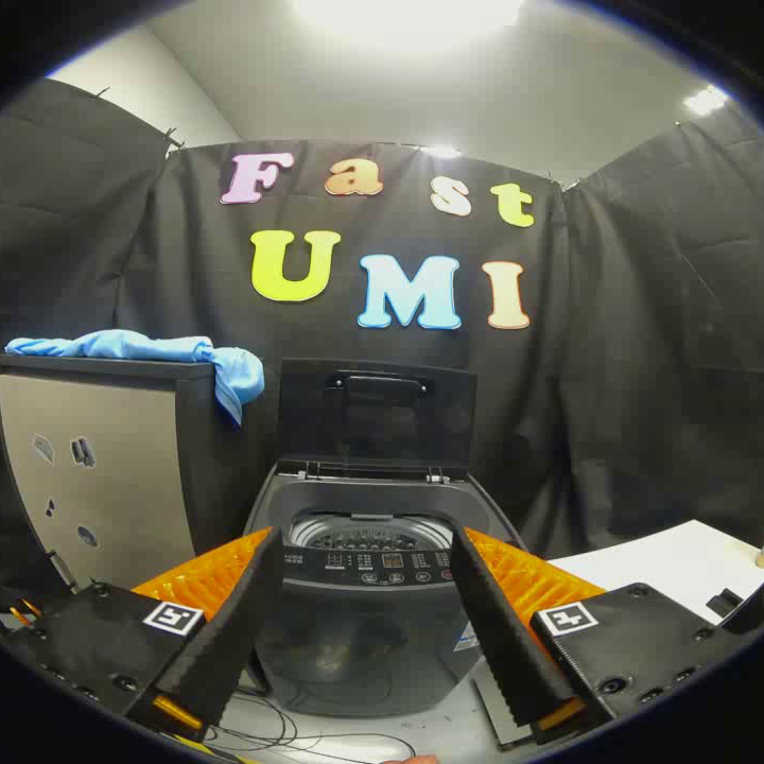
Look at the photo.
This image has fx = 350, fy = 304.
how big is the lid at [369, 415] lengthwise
At full length, the lid at [369, 415] measures close to 35.2 cm.

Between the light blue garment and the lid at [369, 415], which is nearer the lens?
Comparing the lid at [369, 415] and the light blue garment, the smaller distance from the camera belongs to the light blue garment.

